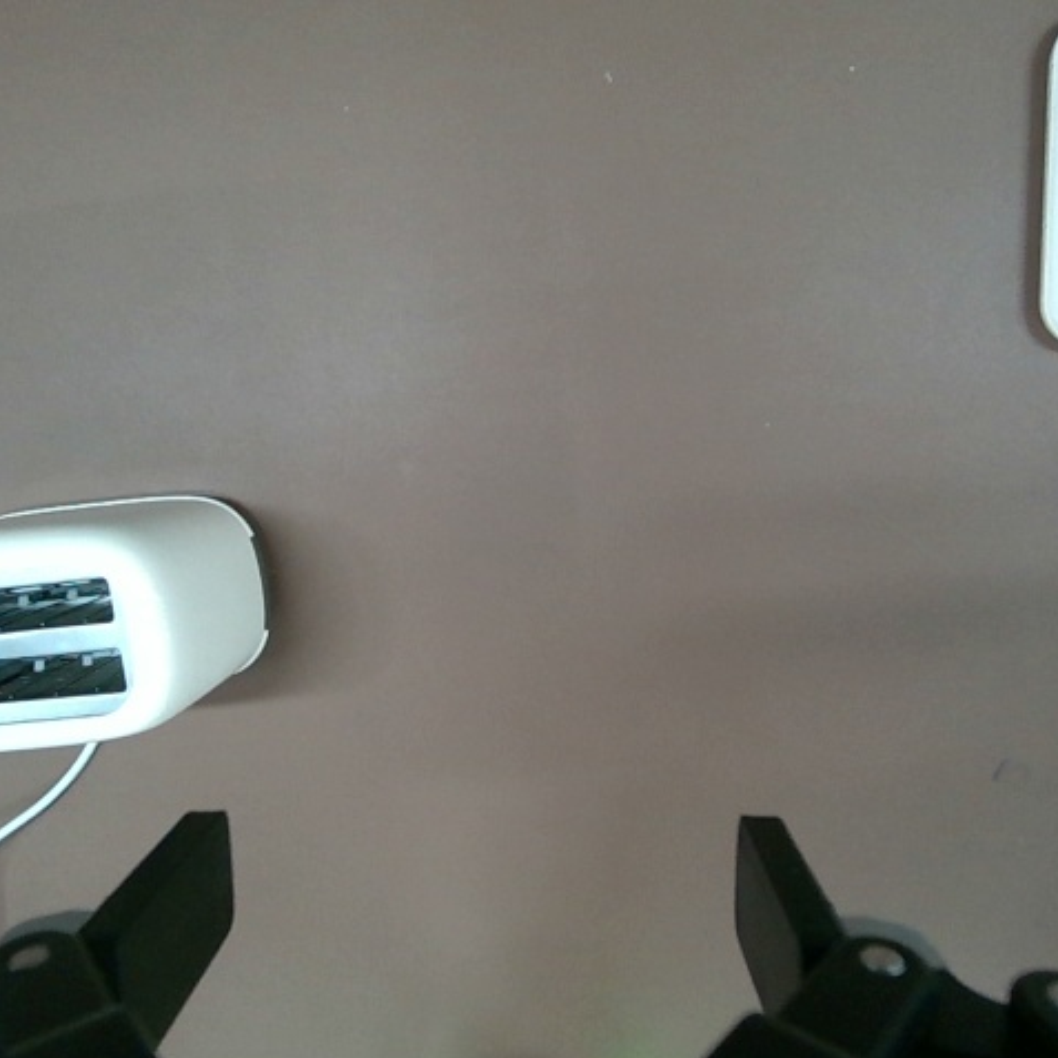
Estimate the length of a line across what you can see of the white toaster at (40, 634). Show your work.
Actual size ~ 13.0 cm
Endpoints: (28, 523), (53, 746)
Apparent size = sqrt((53 - 28)**2 + (746 - 523)**2) = 224 px
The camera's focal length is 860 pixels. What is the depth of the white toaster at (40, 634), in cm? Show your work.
Distance = focal length * actual size / apparent size = 860 * 13.0 / 224 = 49.9 cm
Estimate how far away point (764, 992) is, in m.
0.134
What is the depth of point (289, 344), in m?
0.615
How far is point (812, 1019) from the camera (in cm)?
9.3
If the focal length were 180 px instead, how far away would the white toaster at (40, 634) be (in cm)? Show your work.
Distance = focal length * actual size / apparent size = 180 * 13.0 / 224 = 10.4 cm
